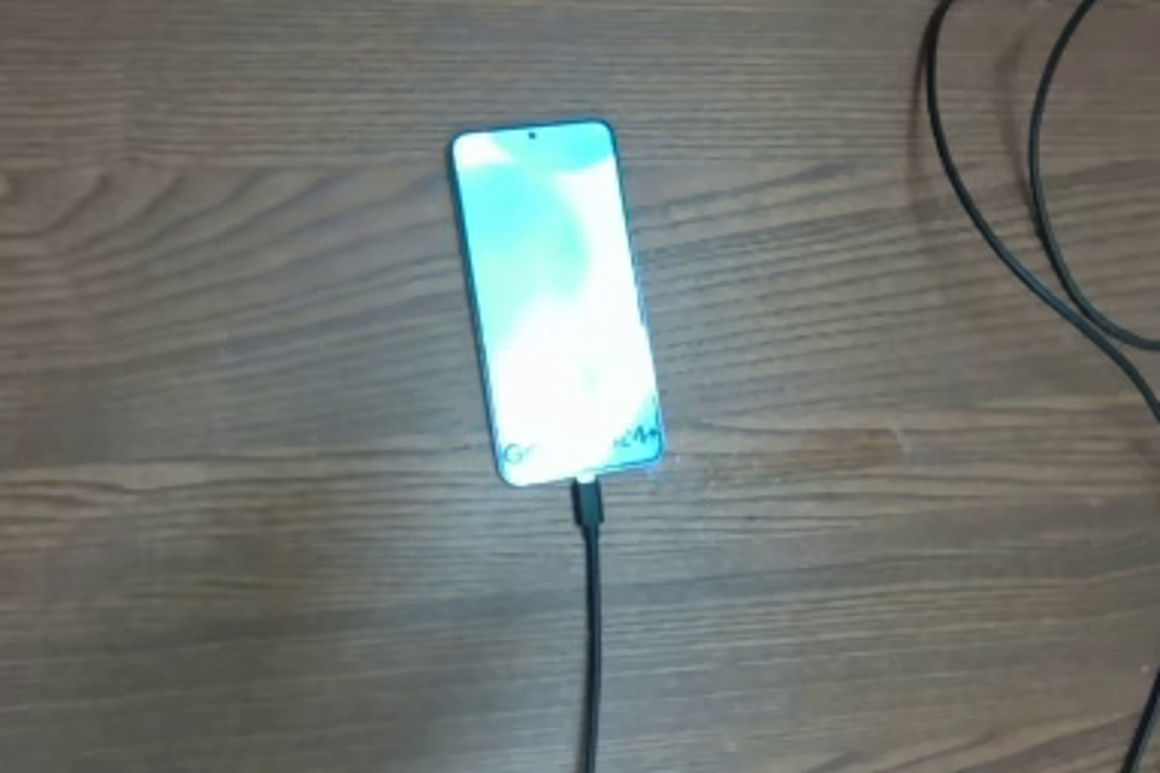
**Set the gripper width for the phone @ column 536, row 173: how wide is it? Tell me briefly.**
In reality, the phone @ column 536, row 173 is 7.4 cm wide.

**Length of the phone @ column 536, row 173 (longest side)? Use a full sentence.**
The length of the phone @ column 536, row 173 is about 15.6 cm.

**Distance of the phone @ column 536, row 173 from the lens? Use a full sentence.**
From the look of it, the phone @ column 536, row 173 is 43.7 cm from the camera.

